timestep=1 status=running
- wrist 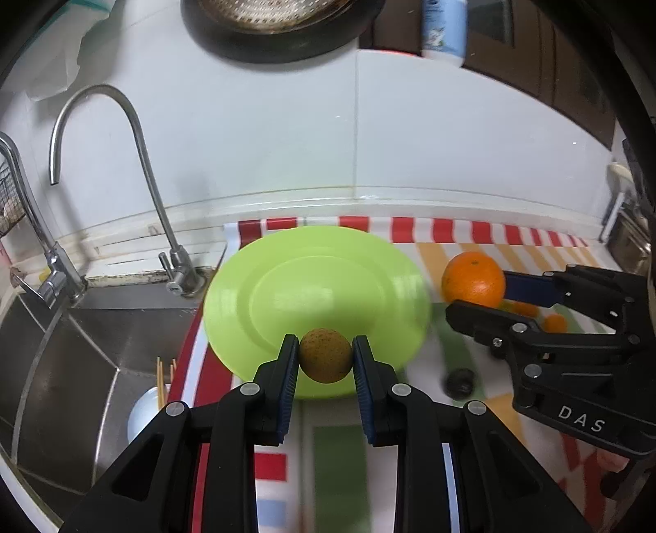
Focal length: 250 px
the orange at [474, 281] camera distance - 0.12 metres
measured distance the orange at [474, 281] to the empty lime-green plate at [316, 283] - 0.17 metres
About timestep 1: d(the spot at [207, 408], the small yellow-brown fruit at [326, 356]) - 0.06 metres
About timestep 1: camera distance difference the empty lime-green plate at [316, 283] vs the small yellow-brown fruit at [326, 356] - 0.15 metres
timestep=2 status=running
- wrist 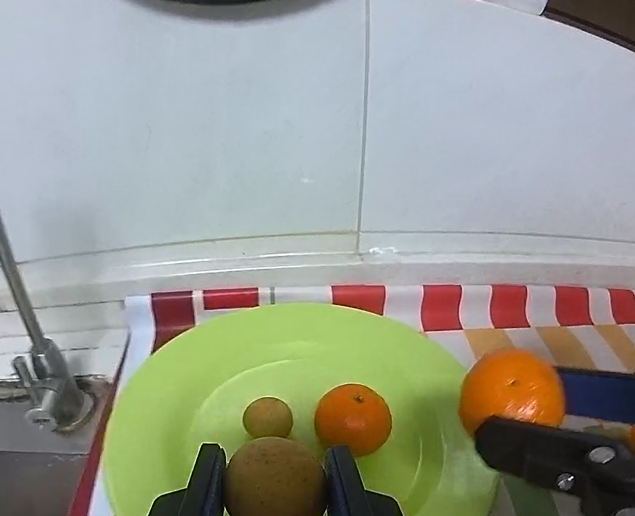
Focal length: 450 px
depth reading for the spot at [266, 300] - 0.32 metres
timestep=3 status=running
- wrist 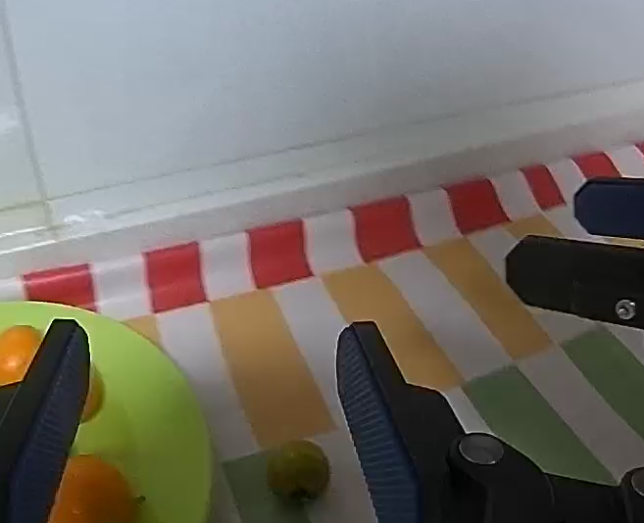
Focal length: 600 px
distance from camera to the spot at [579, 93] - 0.45 metres
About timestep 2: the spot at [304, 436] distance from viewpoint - 0.23 metres
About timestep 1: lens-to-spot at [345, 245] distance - 0.30 metres
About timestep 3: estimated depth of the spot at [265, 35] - 0.31 metres
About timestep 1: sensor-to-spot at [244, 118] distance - 0.24 metres
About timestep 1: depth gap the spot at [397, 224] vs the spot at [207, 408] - 0.25 metres
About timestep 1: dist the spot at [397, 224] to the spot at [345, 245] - 0.09 metres
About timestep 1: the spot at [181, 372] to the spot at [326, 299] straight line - 0.16 metres
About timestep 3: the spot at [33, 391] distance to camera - 0.09 metres
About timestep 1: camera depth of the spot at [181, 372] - 0.19 metres
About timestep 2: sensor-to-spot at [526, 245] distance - 0.36 metres
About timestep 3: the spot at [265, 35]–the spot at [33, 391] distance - 0.27 metres
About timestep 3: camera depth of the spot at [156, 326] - 0.33 metres
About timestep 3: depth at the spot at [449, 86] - 0.39 metres
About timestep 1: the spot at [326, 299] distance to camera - 0.25 metres
